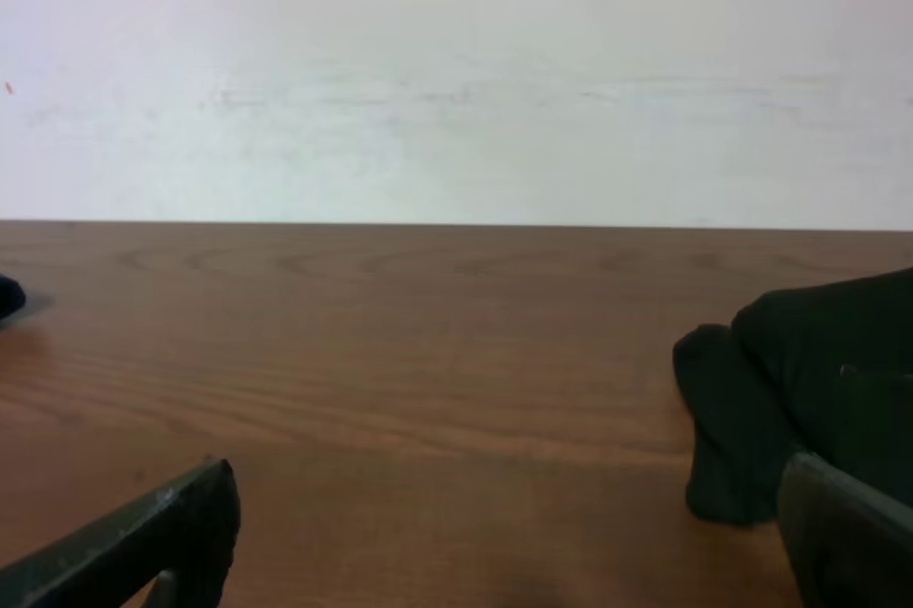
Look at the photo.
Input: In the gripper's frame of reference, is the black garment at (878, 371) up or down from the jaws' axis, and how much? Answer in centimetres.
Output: It's 9.1 cm down in the gripper's frame.
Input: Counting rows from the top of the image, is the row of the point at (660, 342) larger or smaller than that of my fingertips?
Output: The row number is smaller for the point at (660, 342).
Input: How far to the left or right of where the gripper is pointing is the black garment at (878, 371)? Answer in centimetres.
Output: 20.7 cm to the right.
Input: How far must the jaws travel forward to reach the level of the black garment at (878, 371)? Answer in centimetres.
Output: About 18.9 cm, forward only.
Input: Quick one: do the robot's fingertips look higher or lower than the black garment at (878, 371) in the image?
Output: The robot's fingertips are lower in the image.
